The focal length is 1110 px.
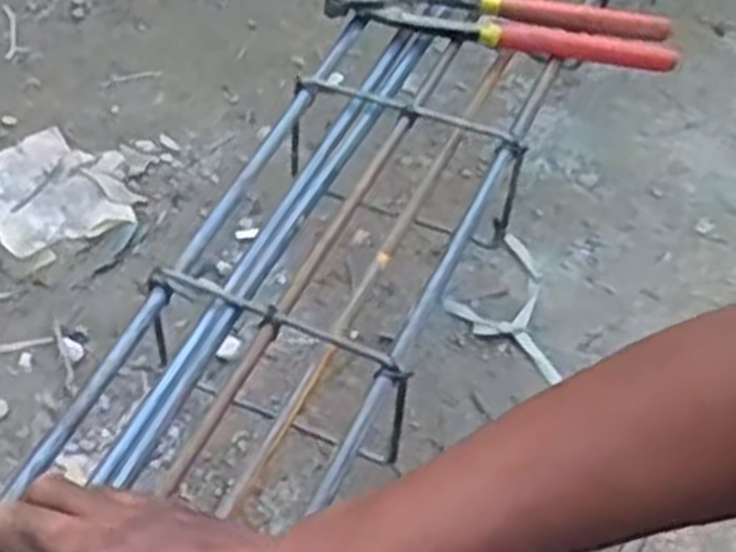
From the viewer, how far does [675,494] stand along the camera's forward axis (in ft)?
1.202

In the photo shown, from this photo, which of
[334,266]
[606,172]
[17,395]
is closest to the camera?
[17,395]

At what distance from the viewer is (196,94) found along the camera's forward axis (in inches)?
39.76

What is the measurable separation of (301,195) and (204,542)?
25.1 centimetres

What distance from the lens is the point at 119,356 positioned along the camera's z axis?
534mm

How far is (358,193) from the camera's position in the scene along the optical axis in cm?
61.9

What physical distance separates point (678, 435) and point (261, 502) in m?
0.421

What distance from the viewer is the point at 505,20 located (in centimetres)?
72.2

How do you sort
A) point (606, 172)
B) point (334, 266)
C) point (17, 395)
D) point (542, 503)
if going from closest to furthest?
point (542, 503) → point (17, 395) → point (334, 266) → point (606, 172)

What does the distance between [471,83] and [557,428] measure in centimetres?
69.3

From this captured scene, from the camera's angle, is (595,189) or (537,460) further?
(595,189)

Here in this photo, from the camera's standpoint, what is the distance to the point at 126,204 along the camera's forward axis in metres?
0.901

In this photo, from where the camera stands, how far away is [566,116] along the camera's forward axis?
0.996 metres

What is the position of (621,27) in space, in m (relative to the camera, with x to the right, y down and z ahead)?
(0.164, -0.162, 0.728)

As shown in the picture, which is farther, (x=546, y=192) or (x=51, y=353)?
(x=546, y=192)

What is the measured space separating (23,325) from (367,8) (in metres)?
0.344

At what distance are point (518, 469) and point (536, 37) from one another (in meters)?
0.403

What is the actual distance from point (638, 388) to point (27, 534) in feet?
0.762

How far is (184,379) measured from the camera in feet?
1.733

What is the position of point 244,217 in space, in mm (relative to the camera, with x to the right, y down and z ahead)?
(-102, -48, 903)

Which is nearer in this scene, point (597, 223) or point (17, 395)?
point (17, 395)

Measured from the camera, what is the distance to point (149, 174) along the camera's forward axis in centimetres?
92.9

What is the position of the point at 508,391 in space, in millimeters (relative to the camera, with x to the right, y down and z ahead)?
(100, 83, 797)
